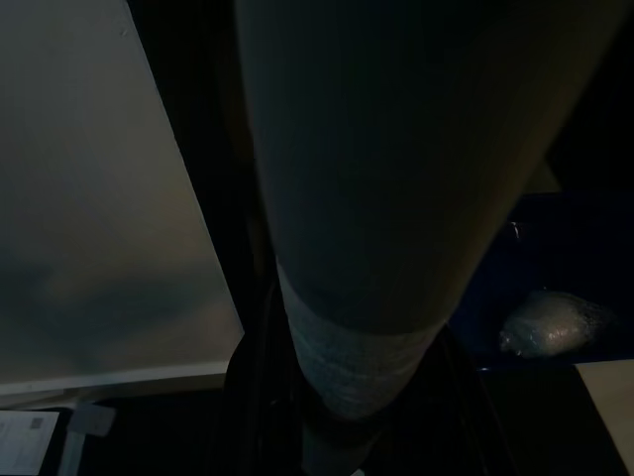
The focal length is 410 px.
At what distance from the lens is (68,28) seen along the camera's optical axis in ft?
0.677

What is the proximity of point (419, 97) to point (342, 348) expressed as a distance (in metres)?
0.035

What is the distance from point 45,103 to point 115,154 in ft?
0.156

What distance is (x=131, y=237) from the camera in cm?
33.7

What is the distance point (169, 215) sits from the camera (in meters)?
0.321

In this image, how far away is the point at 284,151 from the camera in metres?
0.048

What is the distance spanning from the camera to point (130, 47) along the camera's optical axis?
0.216 meters

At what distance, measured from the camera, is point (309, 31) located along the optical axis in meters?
0.040

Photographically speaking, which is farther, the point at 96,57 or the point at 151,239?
the point at 151,239

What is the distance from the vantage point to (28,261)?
346mm

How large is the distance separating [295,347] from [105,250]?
13.13 inches

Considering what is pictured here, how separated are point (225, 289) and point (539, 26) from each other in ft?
1.314

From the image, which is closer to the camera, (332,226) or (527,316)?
(332,226)

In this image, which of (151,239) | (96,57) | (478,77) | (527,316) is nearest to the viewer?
(478,77)

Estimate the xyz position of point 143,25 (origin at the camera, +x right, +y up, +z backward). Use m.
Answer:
(-0.092, 0.108, -0.206)

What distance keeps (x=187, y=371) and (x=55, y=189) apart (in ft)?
1.210

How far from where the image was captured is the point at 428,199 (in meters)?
0.047

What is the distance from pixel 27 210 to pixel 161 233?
3.79 inches

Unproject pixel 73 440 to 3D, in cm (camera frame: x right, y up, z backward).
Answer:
(-34.4, -28.1, -55.5)

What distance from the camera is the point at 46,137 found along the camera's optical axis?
0.255 metres

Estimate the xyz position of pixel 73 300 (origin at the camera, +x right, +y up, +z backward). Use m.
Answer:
(-0.247, -0.064, -0.400)

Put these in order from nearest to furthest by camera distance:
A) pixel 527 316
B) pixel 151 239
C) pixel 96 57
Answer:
pixel 96 57
pixel 151 239
pixel 527 316

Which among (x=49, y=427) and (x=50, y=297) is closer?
(x=50, y=297)
